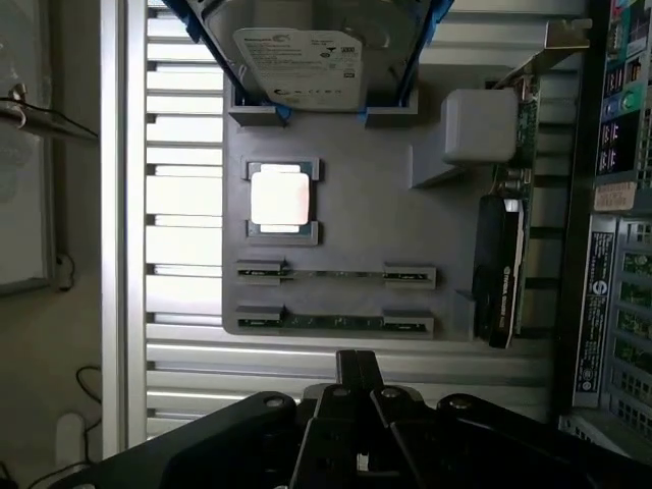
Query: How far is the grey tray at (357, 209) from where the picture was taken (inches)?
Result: 12.0
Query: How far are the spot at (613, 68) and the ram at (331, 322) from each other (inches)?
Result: 10.4
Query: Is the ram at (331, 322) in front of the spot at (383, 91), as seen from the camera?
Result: nope
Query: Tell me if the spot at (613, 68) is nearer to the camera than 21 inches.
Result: yep
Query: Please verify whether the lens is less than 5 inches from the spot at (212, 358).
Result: nope
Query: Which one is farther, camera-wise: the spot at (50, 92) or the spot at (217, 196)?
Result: spot at (50, 92)
